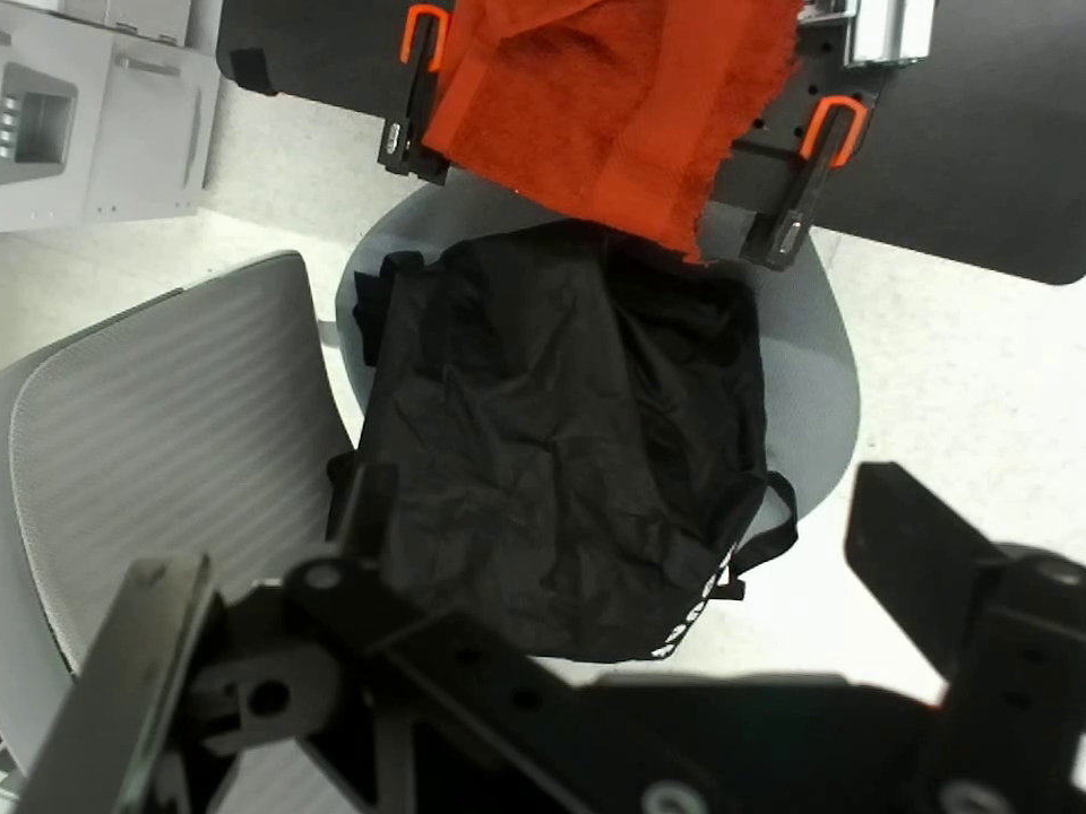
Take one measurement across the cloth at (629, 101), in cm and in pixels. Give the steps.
Physical span ≈ 20.3 cm
Opposite edges: (445, 58), (748, 129)
Span in pixels = √((748 - 445)² + (129 - 58)²) = 311 px
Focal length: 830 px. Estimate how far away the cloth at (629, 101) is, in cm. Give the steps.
Depth = focal length × physical span / span in pixels = 830 × 20.3 / 311 = 54.2 cm
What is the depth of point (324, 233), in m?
1.420
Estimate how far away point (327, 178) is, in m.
1.397
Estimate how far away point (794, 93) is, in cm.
50.6
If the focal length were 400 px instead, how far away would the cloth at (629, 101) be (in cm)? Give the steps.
Depth = focal length × physical span / span in pixels = 400 × 20.3 / 311 = 26.1 cm
